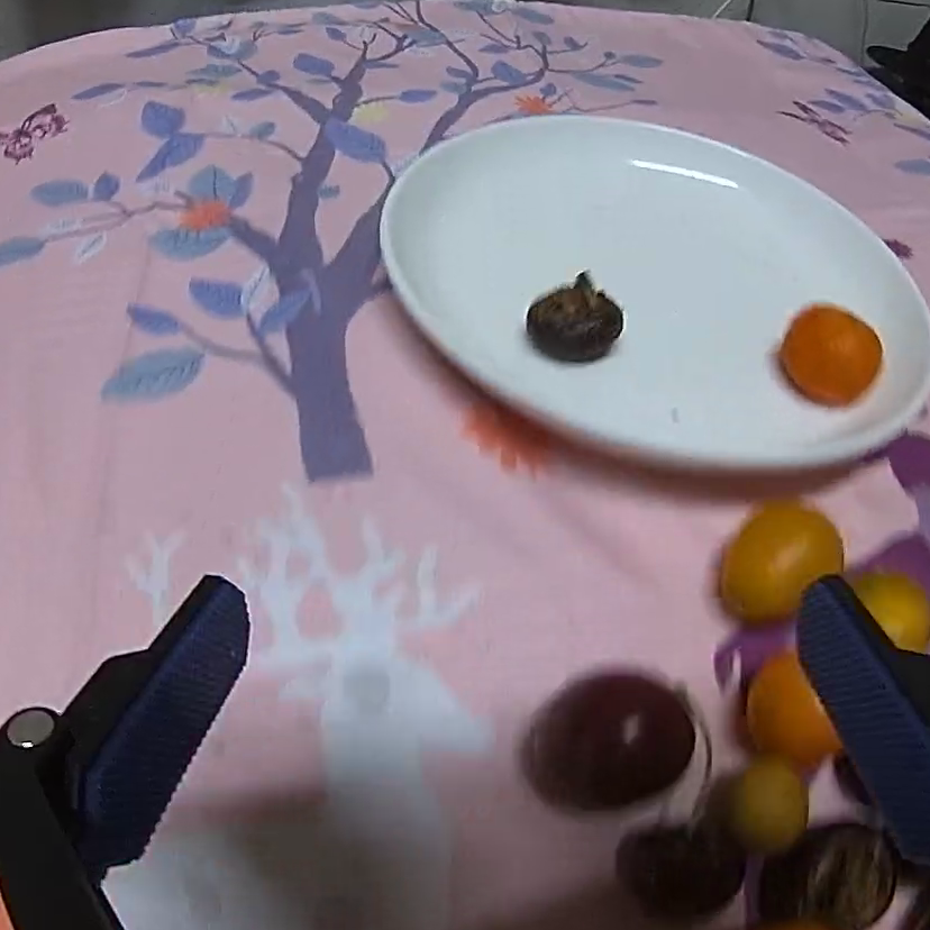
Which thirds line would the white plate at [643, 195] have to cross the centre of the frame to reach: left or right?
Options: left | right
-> left
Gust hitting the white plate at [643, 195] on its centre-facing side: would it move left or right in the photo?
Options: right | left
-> right
